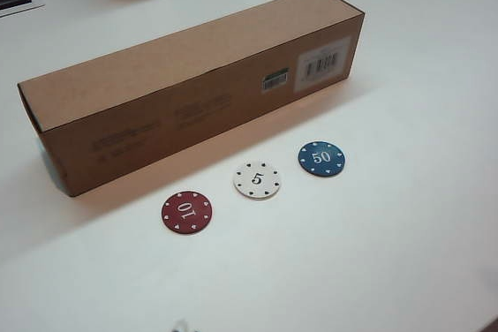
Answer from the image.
Operator: What's the actual width across the red chip at pixel <185, 212>?
Robot: Best guess: 3.8 centimetres.
Operator: Quick check: width of the box?
Robot: Approximately 9.0 centimetres.
Operator: What does the blue chip at pixel <321, 160> measure across?
Robot: It's about 3.9 centimetres across.
Operator: gripper aperture needed for the white chip at pixel <256, 180>?
Robot: About 3.7 centimetres, judging by the image.
